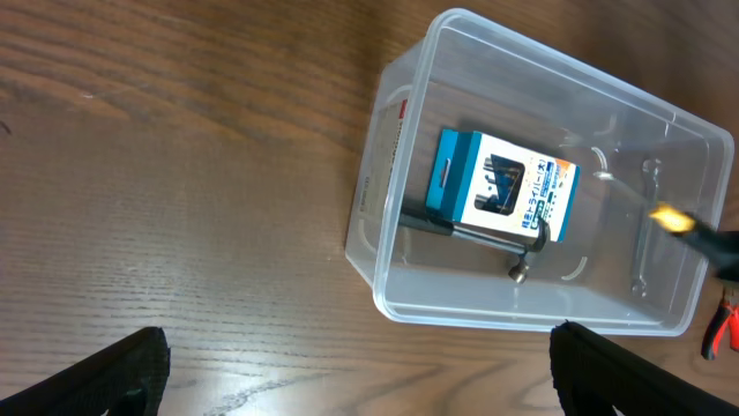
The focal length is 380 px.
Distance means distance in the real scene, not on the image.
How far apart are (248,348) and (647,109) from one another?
1.197 ft

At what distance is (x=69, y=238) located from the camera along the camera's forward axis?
0.237 metres

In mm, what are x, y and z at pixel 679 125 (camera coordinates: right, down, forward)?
(260, -71, 314)

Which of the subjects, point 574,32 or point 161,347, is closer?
point 161,347

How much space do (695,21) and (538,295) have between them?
389 millimetres

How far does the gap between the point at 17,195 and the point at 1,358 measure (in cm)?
10.2

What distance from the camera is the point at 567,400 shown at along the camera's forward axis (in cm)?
8.9

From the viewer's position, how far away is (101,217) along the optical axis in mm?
242

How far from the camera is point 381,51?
0.983 feet

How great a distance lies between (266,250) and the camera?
0.285 meters

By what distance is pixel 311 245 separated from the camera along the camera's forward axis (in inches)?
11.70

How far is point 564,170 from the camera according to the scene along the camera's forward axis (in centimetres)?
34.5

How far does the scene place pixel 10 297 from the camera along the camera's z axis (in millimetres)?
230

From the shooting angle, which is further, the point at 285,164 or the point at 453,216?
the point at 453,216

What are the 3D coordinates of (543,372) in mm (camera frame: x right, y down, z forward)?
(189, 182, 413)

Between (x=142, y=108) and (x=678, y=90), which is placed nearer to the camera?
(x=142, y=108)

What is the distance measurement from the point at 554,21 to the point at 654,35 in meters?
0.149
